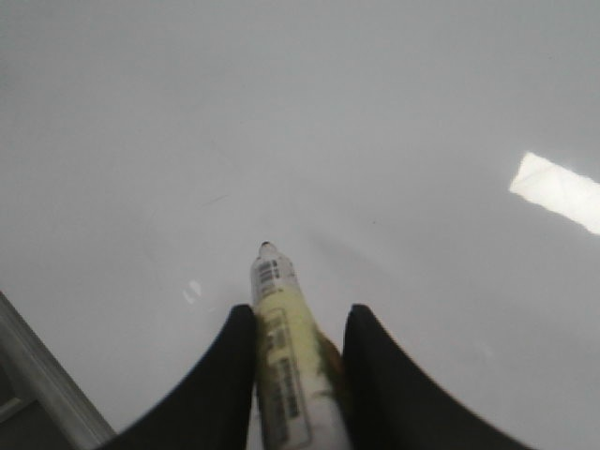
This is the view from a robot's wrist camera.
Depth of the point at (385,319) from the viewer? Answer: 8.5 inches
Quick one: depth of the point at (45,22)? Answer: 13.1 inches
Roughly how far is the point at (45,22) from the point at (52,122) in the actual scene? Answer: 3.2 inches
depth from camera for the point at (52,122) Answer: 12.1 inches
